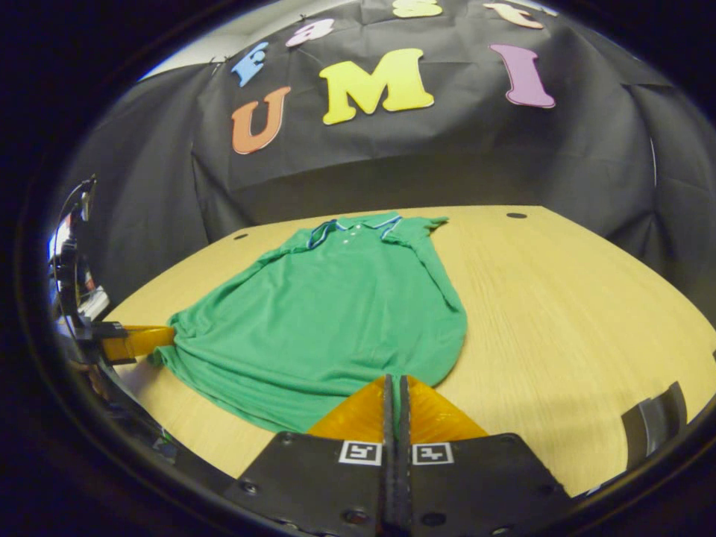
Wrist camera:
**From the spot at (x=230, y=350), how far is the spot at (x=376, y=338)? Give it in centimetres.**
16.8

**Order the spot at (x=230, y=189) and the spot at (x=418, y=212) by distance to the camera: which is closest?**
spot at (x=418, y=212)

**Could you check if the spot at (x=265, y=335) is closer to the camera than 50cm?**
yep

